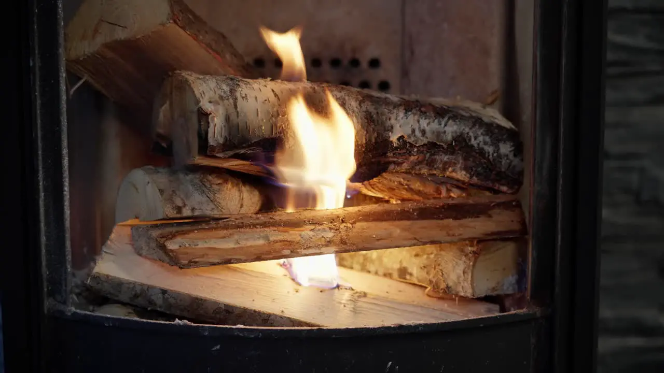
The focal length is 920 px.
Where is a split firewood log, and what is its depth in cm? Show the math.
Position in the image: (328, 231)
Edge pixels: (134, 247), (522, 216)
Size in the image = √((522 - 134)² + (247 - 216)²) = 389 px
True size ≈ 27.8 cm
Distance from the camera = focal length × true size / size in the image = 920 × 27.8 / 389 = 65.7 cm
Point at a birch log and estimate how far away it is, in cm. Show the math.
Position in the image: (267, 295)
Edge pixels: (91, 275), (496, 311)
Size in the image = √((496 - 91)² + (311 - 275)²) = 407 px
True size ≈ 30.2 cm
Distance from the camera = focal length × true size / size in the image = 920 × 30.2 / 407 = 68.3 cm
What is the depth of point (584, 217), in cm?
62.9
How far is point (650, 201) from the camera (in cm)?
72.2
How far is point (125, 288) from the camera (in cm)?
68.5
